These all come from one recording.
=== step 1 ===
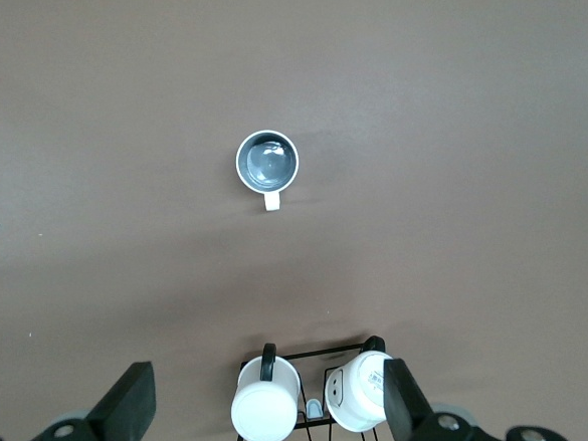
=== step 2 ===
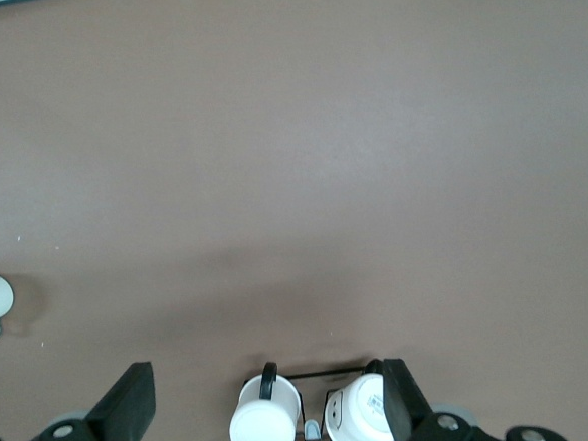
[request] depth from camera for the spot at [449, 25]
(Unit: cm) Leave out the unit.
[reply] 58.7
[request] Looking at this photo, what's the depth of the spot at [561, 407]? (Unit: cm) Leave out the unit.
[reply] 62.4
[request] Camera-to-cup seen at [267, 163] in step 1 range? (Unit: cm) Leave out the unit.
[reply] 57.8
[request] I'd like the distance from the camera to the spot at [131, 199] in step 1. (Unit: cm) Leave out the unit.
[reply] 60.6
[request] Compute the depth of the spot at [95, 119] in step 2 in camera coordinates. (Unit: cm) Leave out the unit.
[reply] 62.2
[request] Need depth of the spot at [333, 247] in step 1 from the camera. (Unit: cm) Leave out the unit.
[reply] 61.7
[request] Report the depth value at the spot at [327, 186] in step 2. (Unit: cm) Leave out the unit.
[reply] 61.5
